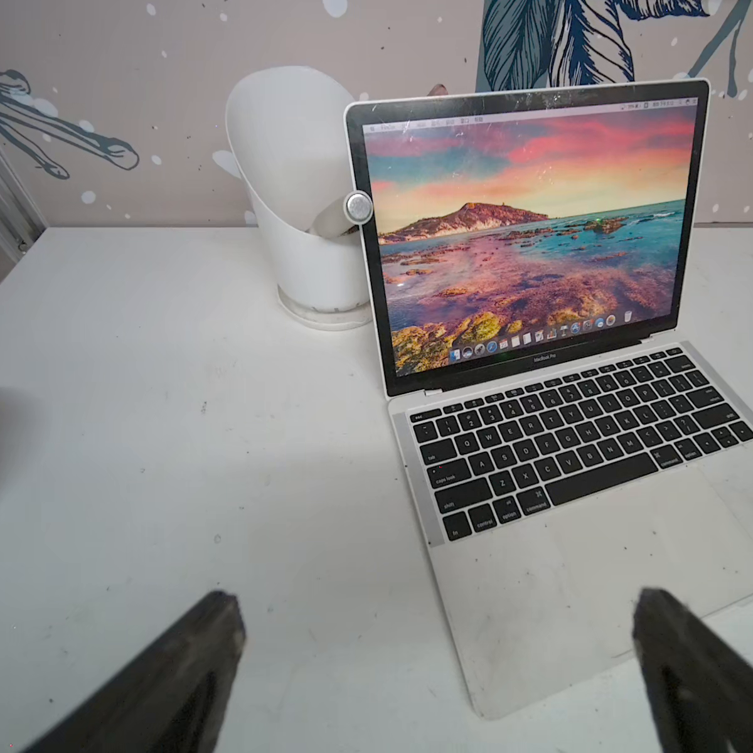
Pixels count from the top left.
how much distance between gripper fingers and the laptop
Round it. 26 centimetres.
